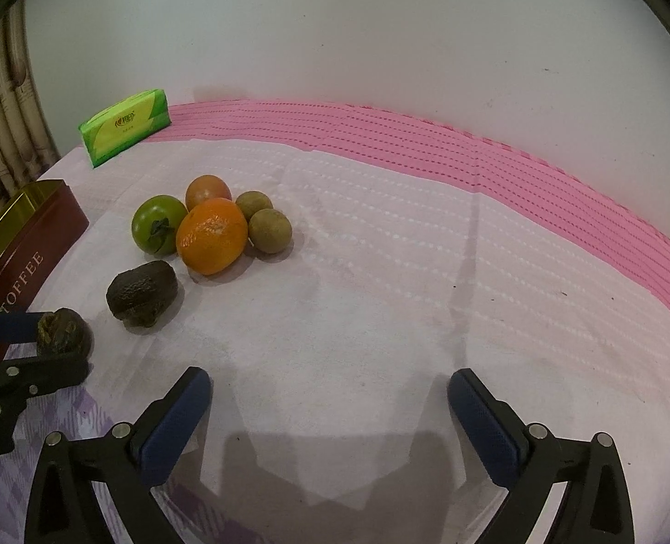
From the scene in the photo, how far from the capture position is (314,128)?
27.1 cm

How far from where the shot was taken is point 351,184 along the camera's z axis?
19.9 cm

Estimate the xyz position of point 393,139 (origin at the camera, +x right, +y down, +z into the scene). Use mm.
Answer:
(58, -132, 256)

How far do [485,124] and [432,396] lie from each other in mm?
319

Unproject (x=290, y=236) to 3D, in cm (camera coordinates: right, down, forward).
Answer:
(-2.3, -1.9, 14.7)

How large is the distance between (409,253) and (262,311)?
0.086m

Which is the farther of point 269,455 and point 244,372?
point 244,372

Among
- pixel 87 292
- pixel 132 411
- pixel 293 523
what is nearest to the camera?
pixel 293 523

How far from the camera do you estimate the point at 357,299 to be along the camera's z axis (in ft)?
0.445

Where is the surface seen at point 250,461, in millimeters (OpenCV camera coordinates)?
(-32, 72, 87)

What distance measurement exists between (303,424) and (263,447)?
1.8cm

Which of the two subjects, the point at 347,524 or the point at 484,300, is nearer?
the point at 347,524

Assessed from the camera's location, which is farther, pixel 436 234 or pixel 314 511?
pixel 436 234

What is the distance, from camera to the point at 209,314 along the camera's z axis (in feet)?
0.420

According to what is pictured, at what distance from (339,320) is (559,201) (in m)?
0.254

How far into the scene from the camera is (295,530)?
6.9 cm

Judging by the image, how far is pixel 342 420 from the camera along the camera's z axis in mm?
99

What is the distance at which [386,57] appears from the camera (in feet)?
0.857

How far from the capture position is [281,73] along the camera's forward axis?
1.039 feet

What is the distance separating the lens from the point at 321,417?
0.100 m

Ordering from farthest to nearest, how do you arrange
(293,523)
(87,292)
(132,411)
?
(87,292) → (132,411) → (293,523)

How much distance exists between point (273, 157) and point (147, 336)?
17.5cm

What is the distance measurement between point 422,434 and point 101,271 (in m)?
0.212
